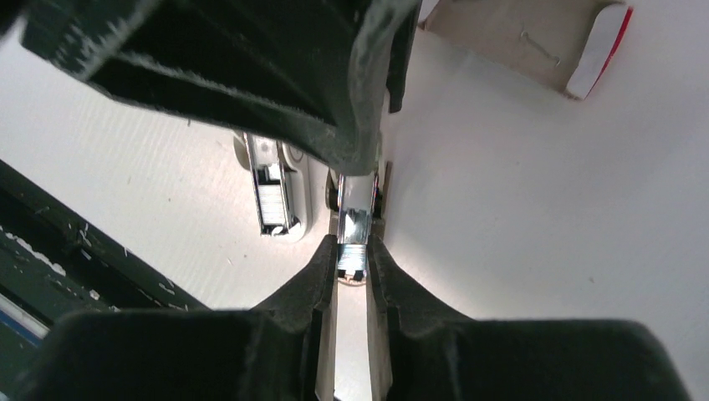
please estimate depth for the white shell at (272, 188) ~16.9 centimeters
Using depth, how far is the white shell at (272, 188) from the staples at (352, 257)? ~5.0 centimeters
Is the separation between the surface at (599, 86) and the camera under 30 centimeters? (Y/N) Y
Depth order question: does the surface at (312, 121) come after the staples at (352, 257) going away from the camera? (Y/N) N
